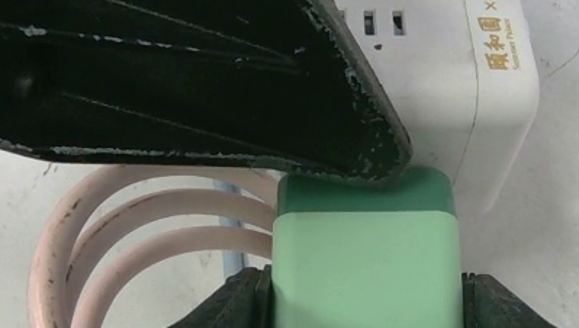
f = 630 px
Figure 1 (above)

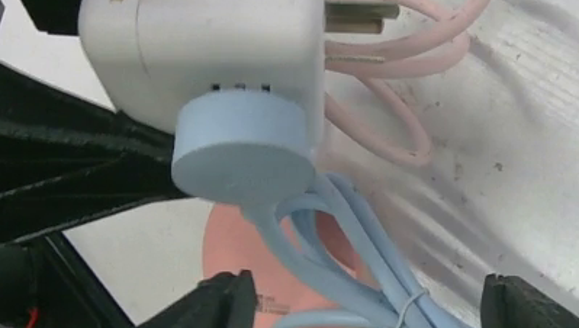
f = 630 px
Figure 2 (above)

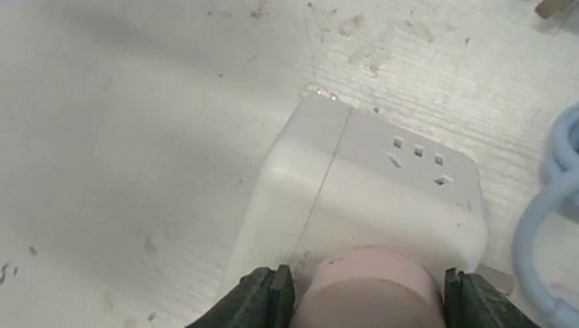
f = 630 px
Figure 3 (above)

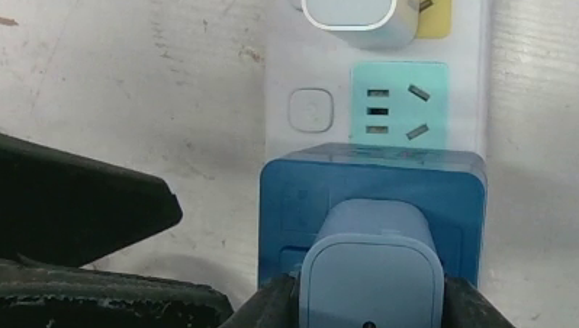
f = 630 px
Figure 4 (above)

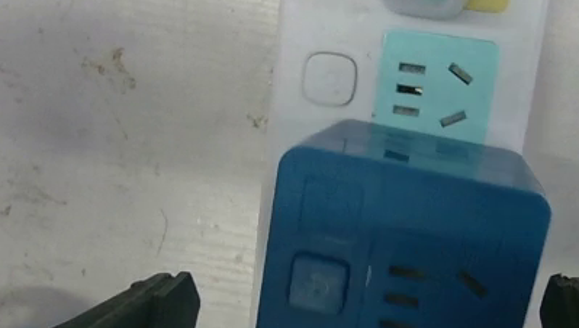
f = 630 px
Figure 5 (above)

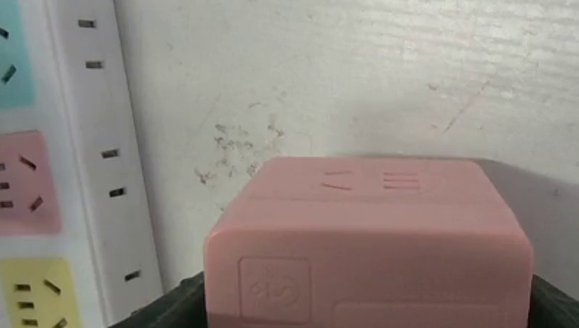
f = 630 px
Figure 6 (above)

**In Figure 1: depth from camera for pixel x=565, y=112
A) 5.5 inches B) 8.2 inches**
B) 8.2 inches

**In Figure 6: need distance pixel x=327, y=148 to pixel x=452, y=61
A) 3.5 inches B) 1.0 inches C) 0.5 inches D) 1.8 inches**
D) 1.8 inches

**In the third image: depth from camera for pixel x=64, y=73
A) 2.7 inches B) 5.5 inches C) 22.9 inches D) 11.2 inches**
D) 11.2 inches

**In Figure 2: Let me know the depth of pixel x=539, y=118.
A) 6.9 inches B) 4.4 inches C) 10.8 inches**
C) 10.8 inches

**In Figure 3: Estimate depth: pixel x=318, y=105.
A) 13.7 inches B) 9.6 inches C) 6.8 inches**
C) 6.8 inches

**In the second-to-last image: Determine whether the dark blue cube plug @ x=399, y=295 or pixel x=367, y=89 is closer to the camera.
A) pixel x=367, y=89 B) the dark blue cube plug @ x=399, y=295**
B) the dark blue cube plug @ x=399, y=295

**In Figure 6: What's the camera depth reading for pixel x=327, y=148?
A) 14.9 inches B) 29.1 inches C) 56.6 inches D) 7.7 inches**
D) 7.7 inches

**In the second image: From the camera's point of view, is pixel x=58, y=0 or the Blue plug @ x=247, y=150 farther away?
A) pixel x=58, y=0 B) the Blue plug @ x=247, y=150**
A) pixel x=58, y=0

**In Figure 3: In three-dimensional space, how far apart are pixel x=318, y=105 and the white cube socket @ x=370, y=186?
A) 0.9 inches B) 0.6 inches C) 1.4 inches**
C) 1.4 inches

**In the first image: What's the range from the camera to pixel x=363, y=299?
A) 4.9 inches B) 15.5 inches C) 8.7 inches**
A) 4.9 inches

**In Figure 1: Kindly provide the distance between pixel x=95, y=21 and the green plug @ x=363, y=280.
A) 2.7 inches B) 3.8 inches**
A) 2.7 inches

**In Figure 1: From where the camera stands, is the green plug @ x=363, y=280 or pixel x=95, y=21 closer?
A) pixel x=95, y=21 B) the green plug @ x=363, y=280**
A) pixel x=95, y=21

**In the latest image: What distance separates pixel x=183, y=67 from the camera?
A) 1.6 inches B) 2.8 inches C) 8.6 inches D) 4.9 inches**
C) 8.6 inches

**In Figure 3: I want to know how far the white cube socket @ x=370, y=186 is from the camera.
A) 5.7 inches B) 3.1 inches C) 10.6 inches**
A) 5.7 inches

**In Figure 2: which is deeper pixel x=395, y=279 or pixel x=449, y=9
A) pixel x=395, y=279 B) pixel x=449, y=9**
B) pixel x=449, y=9

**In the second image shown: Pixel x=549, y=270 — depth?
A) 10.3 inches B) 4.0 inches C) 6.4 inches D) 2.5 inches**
A) 10.3 inches

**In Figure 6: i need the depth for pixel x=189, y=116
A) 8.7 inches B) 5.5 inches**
A) 8.7 inches

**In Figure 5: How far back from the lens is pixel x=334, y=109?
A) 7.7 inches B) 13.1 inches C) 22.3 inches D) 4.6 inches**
A) 7.7 inches

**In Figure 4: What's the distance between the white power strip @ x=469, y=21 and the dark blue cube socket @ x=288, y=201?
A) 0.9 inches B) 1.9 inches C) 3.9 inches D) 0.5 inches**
C) 3.9 inches

